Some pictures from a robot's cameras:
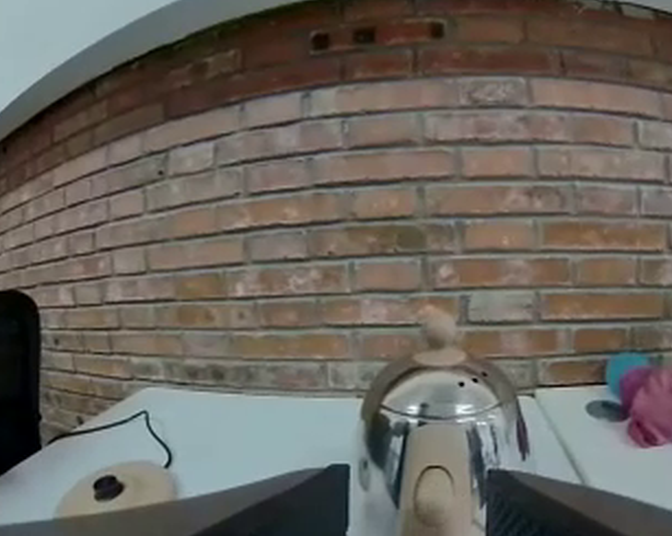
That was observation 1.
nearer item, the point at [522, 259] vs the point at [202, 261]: The point at [522, 259].
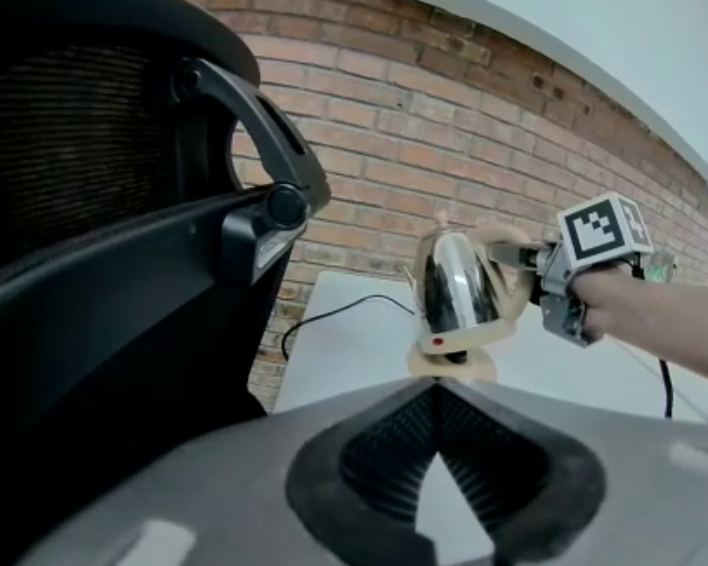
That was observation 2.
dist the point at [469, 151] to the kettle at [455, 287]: 0.423 m.
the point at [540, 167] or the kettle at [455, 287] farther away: The point at [540, 167].
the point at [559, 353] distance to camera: 0.466 m.
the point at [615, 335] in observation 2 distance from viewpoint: 0.187 m.
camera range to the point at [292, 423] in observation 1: 0.506 m.
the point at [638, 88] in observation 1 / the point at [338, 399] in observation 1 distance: 0.770 m.
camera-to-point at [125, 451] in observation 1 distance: 0.453 m.
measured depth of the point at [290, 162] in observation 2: 0.137 m.
